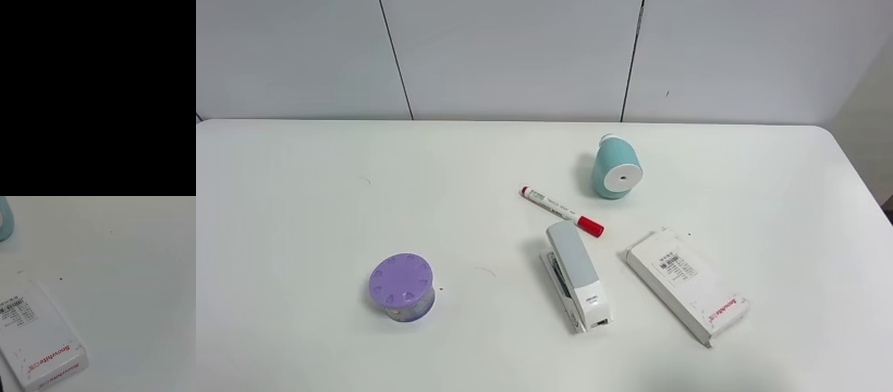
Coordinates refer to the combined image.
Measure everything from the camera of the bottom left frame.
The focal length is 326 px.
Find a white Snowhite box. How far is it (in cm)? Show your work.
Pixel: (28, 333)
Edge pixels: (0, 349), (60, 314)
Size in the image = √((60 − 0)² + (349 − 314)²) = 69 px
True size ≈ 7.0 cm
Depth = focal length × true size / size in the image = 326 × 7.0 / 69 = 33.1 cm
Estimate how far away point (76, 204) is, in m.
0.485
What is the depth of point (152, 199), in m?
0.496
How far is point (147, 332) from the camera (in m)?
0.380
